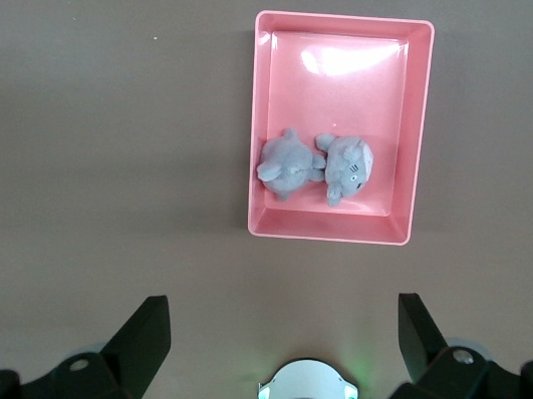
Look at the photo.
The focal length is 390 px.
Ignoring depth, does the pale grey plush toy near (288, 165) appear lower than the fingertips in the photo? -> no
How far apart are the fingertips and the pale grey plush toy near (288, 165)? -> 42.6 centimetres
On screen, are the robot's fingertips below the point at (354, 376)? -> no
